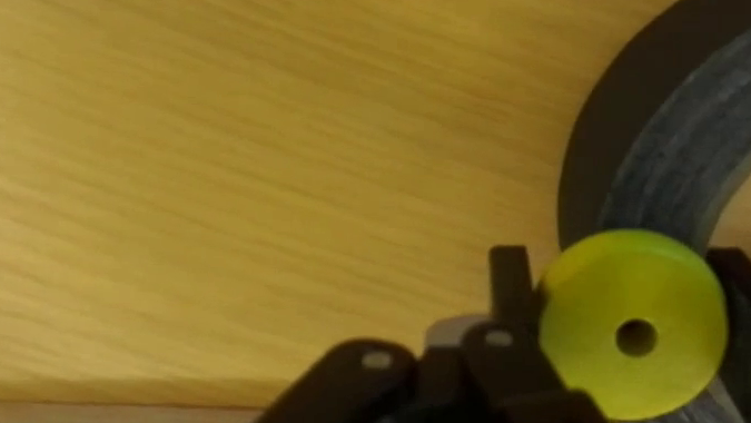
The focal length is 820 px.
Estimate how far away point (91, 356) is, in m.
0.218
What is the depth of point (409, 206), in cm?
20.4
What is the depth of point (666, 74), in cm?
15.5
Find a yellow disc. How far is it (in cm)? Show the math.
Location: (633, 298)
Edge pixels: (633, 230), (633, 419)
Apparent size = 419 - 230 = 189 px
Physical size ≈ 3.6 cm
Depth = focal length × physical size / apparent size = 820 × 3.6 / 189 = 15.6 cm
